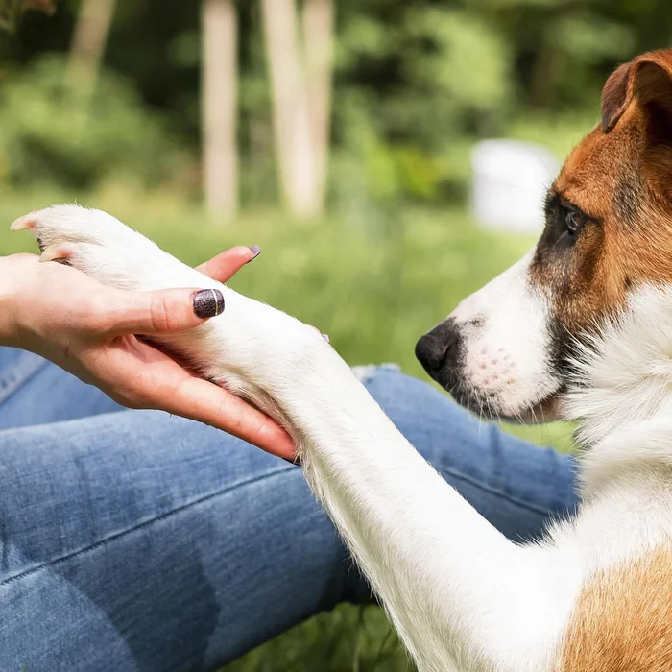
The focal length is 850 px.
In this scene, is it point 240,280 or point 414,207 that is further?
point 414,207

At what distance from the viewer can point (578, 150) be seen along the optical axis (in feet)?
6.53

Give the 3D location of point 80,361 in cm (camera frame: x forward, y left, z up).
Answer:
(139, 42, -4)

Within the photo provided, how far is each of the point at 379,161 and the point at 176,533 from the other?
10.3 meters

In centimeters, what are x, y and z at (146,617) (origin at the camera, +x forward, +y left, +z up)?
(164, 37, -54)

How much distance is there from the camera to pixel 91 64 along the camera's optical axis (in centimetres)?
1267

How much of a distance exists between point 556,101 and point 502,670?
580 inches

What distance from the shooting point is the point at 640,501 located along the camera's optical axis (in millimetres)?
1527

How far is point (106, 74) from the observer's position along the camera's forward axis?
44.2 ft

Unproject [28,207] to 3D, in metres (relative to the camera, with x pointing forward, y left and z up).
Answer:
(8.15, 2.94, 1.23)

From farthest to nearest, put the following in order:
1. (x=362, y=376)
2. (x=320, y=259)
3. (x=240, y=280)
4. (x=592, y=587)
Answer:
(x=320, y=259), (x=240, y=280), (x=362, y=376), (x=592, y=587)

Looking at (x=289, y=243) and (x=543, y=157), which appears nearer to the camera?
(x=289, y=243)

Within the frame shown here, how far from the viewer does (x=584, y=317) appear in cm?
186

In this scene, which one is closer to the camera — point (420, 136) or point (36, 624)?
point (36, 624)

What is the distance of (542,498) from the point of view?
2053 mm

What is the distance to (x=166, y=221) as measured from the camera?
318 inches

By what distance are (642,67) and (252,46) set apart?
12041 millimetres

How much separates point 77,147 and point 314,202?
3846mm

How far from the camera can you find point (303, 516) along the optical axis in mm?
1889

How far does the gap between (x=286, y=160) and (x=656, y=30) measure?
25.1 ft

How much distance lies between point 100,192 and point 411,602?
11.2 m

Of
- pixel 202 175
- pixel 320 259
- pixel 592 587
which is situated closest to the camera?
pixel 592 587

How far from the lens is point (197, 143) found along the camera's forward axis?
1402 cm
